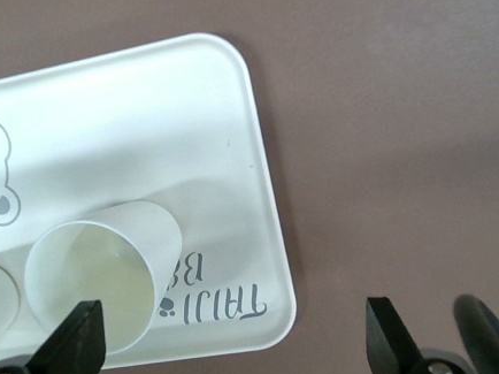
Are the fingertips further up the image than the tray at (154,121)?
No
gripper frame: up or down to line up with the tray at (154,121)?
Up
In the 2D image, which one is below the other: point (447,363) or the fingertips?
Point (447,363)
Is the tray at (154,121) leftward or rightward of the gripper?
Left
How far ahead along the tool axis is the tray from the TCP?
15.4 cm
